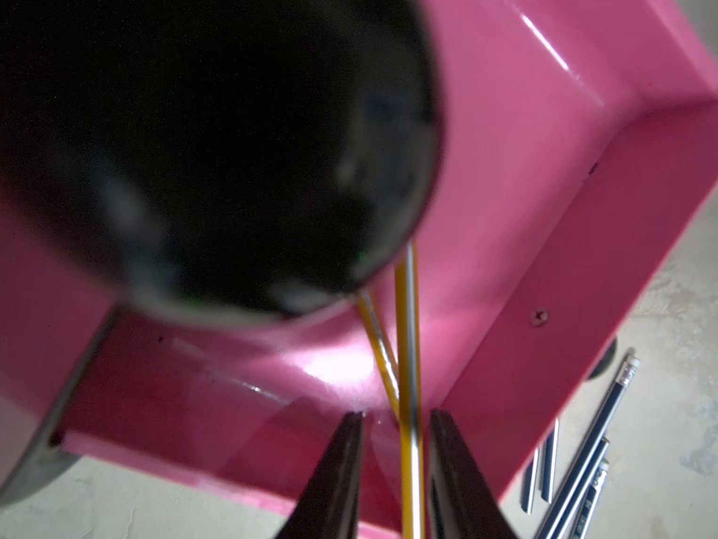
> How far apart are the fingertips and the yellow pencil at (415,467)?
1.8 centimetres
